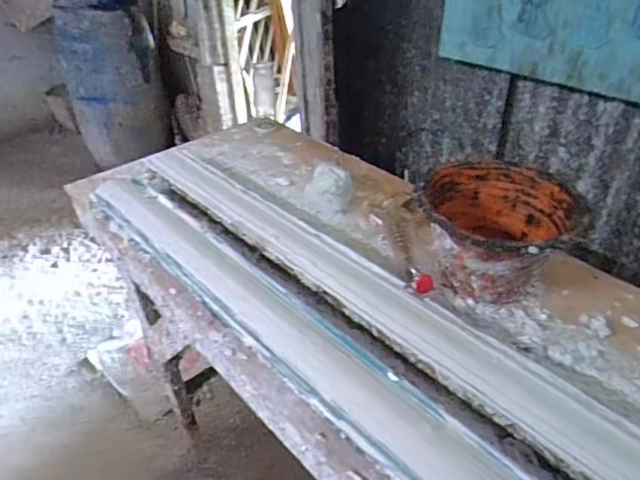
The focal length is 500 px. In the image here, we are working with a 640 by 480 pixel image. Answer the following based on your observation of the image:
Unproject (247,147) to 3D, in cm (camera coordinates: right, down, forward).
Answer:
(-19.3, -24.7, 132.0)

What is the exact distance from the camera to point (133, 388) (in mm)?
1686

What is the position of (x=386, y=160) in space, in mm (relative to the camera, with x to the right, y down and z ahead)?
(243, -293, 1858)

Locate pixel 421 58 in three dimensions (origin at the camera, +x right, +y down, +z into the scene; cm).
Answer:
(31.4, -56.4, 156.5)

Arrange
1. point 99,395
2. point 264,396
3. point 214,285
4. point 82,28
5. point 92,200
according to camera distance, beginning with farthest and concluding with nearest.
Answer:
1. point 82,28
2. point 99,395
3. point 92,200
4. point 214,285
5. point 264,396

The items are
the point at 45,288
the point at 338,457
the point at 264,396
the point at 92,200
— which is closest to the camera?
the point at 338,457

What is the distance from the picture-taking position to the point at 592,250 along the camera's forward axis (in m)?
1.431

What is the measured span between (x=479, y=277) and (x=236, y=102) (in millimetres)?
1868

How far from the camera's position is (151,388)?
1691 mm

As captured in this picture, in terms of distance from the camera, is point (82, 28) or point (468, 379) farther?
point (82, 28)

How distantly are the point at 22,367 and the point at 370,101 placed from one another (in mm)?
1592

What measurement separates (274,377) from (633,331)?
0.563m

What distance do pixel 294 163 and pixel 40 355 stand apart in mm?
1289

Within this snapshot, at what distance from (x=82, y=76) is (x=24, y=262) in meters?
0.994

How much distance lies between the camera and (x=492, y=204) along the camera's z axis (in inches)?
37.19

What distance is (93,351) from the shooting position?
6.032 feet

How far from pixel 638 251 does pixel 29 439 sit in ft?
5.930

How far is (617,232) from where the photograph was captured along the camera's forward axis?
4.320 feet

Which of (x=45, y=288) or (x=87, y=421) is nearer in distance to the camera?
(x=87, y=421)

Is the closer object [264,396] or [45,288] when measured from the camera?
[264,396]

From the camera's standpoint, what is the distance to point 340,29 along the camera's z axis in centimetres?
177.0

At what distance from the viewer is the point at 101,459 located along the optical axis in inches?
58.18

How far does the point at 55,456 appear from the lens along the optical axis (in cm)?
147.0
